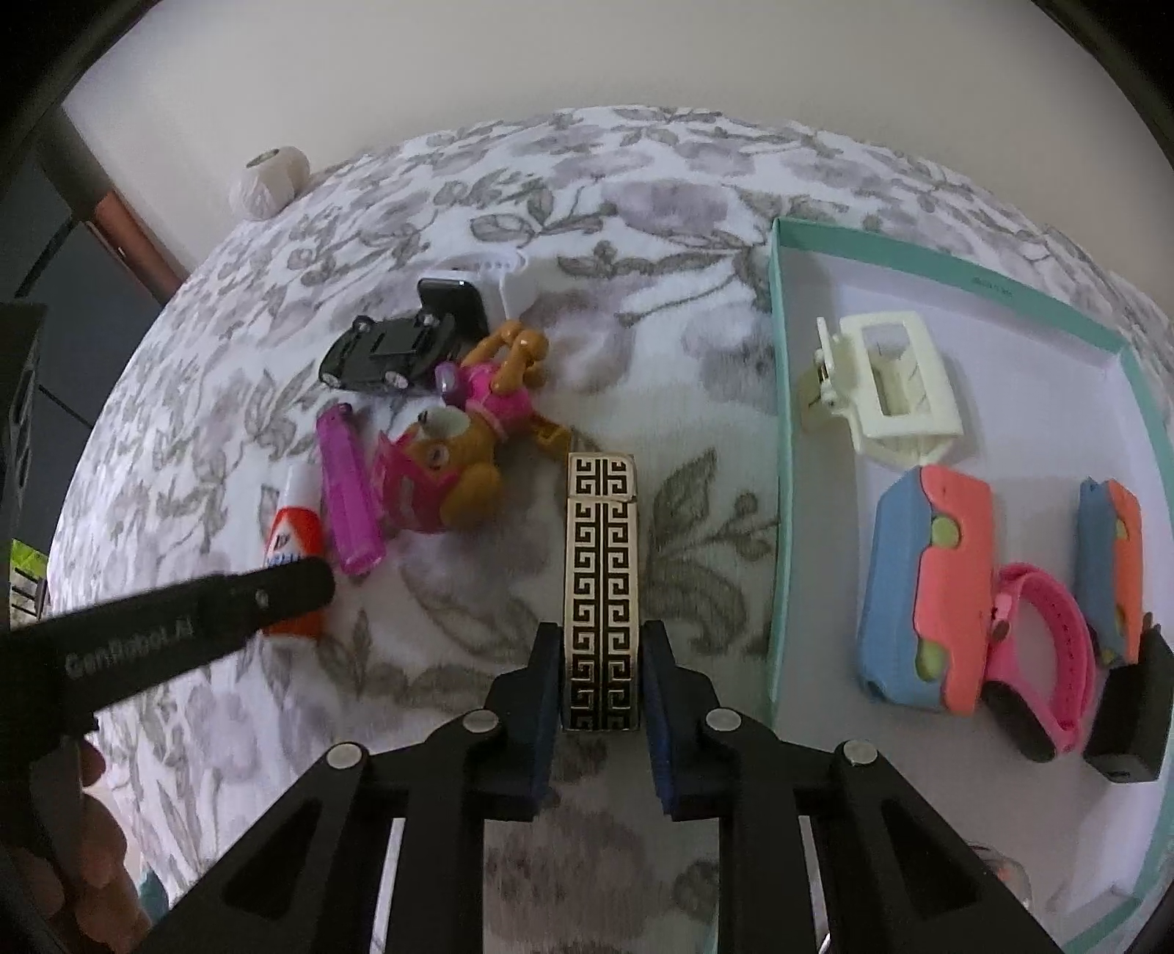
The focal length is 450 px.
The black-and-gold patterned case width?
(1) 20 millimeters (2) 35 millimeters
Answer:
(1)
Please tell me the depth of the upturned black toy car as seen from the camera.
(1) 160 millimeters (2) 989 millimeters (3) 293 millimeters (4) 539 millimeters
Answer:
(1)
What's the distance from my viewpoint to the pink-and-brown toy dog?
(1) 80 millimeters (2) 131 millimeters
Answer:
(2)
